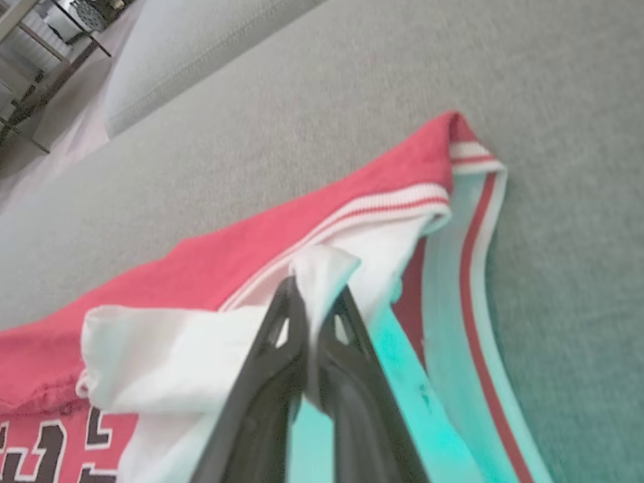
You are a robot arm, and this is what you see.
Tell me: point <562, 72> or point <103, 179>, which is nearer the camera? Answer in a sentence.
Of the two, point <562, 72> and point <103, 179>, the one nearest the camera is point <562, 72>.
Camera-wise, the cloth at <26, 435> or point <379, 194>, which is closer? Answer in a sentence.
Depth-wise, of the cloth at <26, 435> and point <379, 194>, the nearer is point <379, 194>.
